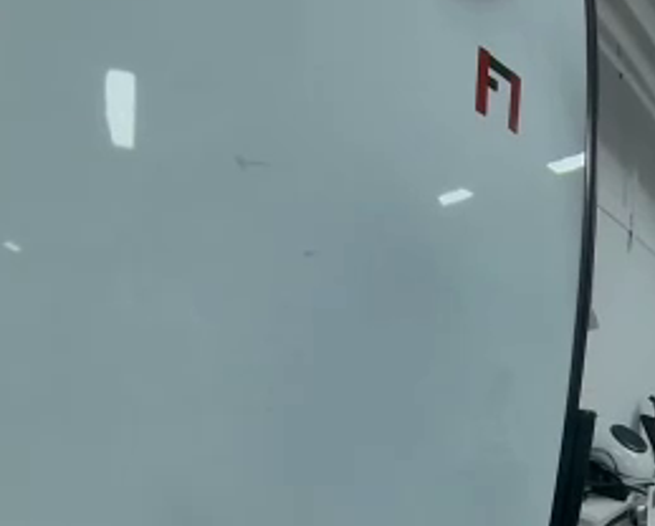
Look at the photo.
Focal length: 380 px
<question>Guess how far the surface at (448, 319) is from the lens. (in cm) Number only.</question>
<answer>23.0</answer>
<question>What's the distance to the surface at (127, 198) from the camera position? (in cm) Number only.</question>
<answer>16.6</answer>
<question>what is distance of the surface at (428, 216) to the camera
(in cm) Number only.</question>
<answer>23.3</answer>
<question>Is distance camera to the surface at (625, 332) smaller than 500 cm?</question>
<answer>Yes</answer>
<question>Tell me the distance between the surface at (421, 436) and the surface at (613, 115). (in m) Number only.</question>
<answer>2.963</answer>
